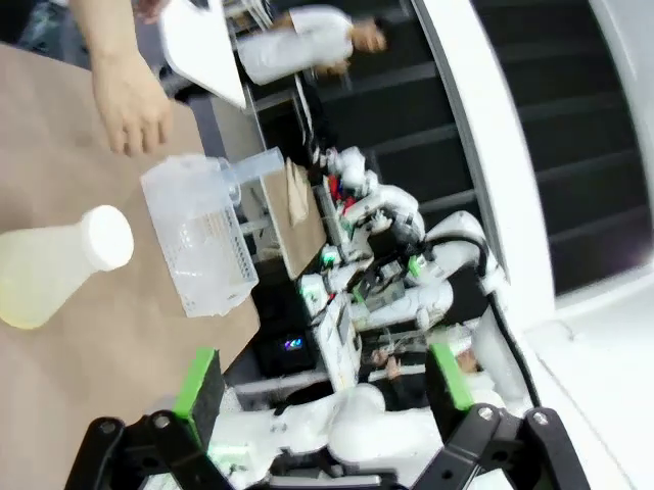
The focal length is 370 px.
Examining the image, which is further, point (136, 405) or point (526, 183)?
point (526, 183)

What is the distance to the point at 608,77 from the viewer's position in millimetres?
3450

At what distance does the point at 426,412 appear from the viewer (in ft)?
2.33

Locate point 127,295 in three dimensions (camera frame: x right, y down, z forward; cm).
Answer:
(-29.0, 6.4, 48.8)

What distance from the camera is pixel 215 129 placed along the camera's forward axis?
129.85 inches

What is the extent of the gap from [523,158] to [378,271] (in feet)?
13.73

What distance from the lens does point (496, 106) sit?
3.86 meters

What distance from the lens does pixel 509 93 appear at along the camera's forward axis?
380.3 centimetres

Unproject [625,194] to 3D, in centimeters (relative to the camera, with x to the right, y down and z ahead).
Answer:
(399.9, -76.1, 372.4)

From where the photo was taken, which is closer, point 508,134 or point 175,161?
point 175,161

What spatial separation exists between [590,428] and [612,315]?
1.99 m

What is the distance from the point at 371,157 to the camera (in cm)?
458.2

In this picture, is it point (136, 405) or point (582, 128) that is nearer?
point (136, 405)

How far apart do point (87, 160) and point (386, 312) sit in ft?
9.41

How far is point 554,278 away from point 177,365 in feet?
15.73

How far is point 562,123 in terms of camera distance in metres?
3.74

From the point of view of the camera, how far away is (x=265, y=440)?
0.73 metres
